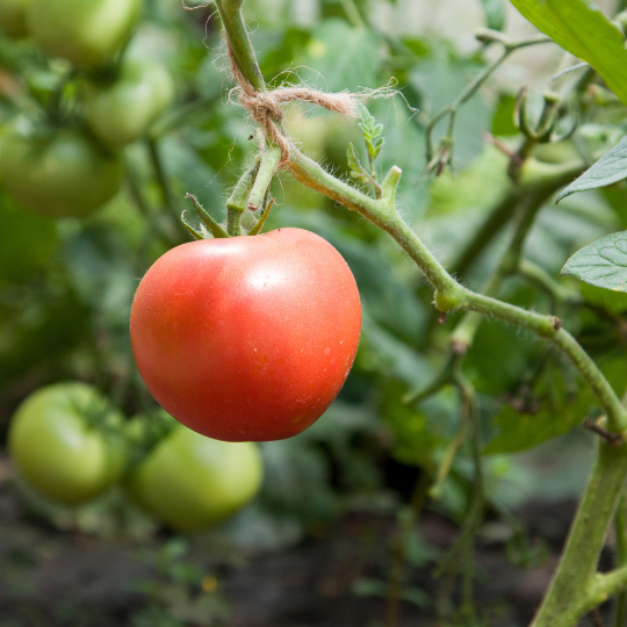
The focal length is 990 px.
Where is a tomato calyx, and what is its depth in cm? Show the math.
Pixel: (220, 228)
Edges: (181, 221), (264, 223)
Span in pixels = √((264 - 181)² + (223 - 221)²) = 83 px
Actual span ≈ 2.3 cm
Distance = focal length × actual span / span in pixels = 990 × 2.3 / 83 = 27.4 cm
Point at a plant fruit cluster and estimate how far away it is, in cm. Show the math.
Pixel: (115, 454)
Edges: (11, 426), (254, 494)
Span in pixels = √((254 - 11)² + (494 - 426)²) = 252 px
Actual span ≈ 13.5 cm
Distance = focal length × actual span / span in pixels = 990 × 13.5 / 252 = 53.0 cm
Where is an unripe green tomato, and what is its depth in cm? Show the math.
Pixel: (196, 480)
Edges: (128, 490), (262, 469)
Span in pixels = √((262 - 128)² + (490 - 469)²) = 136 px
Actual span ≈ 7.2 cm
Distance = focal length × actual span / span in pixels = 990 × 7.2 / 136 = 52.4 cm
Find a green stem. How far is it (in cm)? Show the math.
Pixel: (477, 83)
Edges: (426, 156), (539, 35)
Span in pixels = √((539 - 426)² + (156 - 35)²) = 166 px
Actual span ≈ 6.1 cm
Distance = focal length × actual span / span in pixels = 990 × 6.1 / 166 = 36.4 cm
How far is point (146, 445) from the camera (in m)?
0.550
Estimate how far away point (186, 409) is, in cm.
27.6
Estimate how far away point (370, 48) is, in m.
0.433
